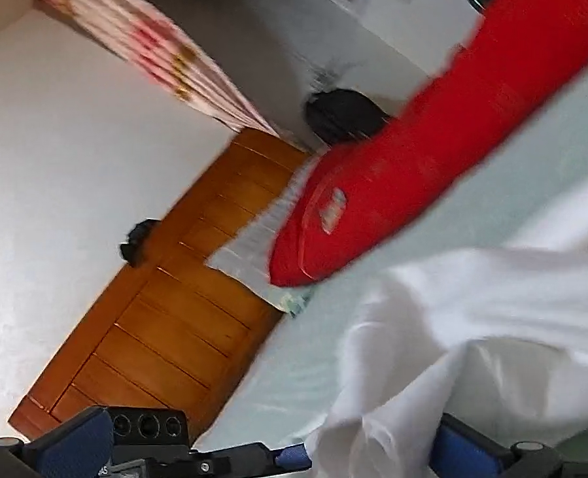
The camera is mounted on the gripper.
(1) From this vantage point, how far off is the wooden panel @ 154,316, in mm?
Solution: Close to 1542 millimeters.
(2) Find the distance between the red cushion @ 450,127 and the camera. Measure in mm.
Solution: Looks like 719 millimeters.
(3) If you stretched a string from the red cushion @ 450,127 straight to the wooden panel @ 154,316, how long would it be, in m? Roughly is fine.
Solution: Just about 1.17 meters.
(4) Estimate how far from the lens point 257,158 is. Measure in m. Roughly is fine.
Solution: About 1.89 meters.
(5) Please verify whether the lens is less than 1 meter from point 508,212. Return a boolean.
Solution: True
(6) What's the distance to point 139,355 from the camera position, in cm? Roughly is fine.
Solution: The depth is 148 centimeters.
